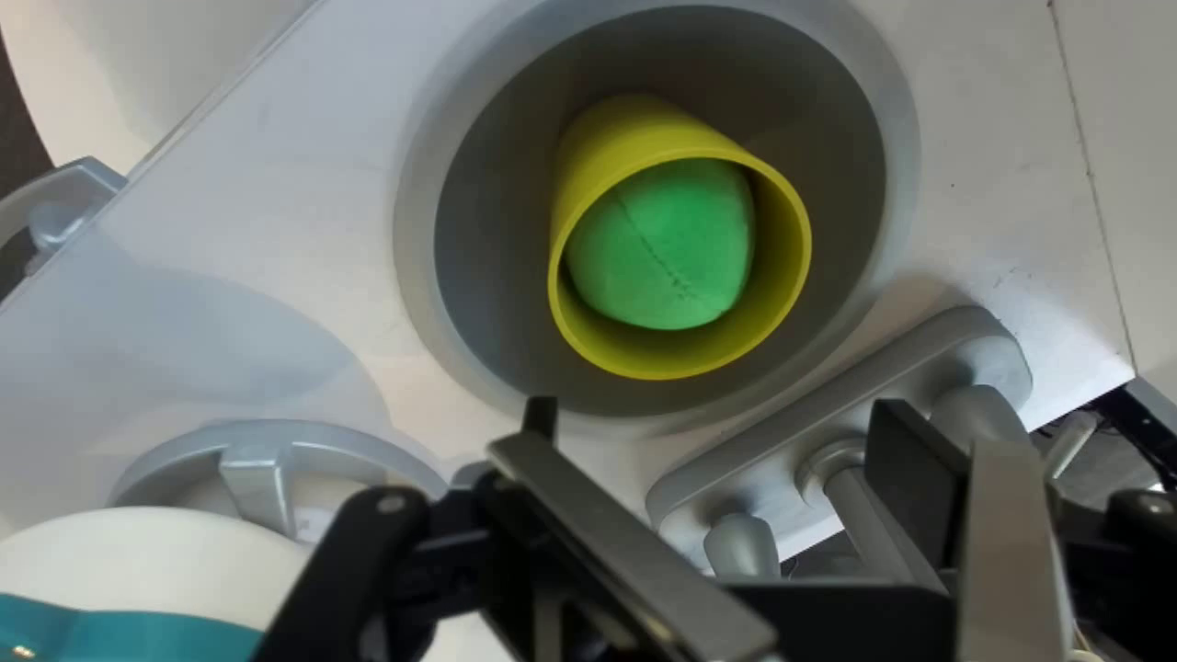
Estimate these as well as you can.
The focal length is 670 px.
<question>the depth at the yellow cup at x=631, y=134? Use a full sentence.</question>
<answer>The yellow cup at x=631, y=134 has a depth from the camera of 17.3 cm.</answer>
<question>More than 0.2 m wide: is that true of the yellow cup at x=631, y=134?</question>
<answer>No</answer>
